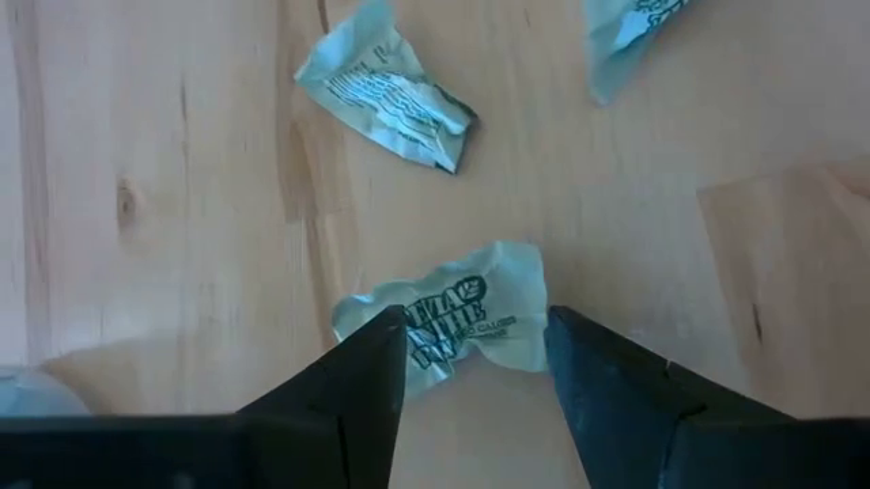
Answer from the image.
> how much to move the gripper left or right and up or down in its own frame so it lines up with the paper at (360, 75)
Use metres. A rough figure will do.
0.03 metres left, 0.06 metres up.
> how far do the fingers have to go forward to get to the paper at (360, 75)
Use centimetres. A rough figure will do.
3 centimetres.
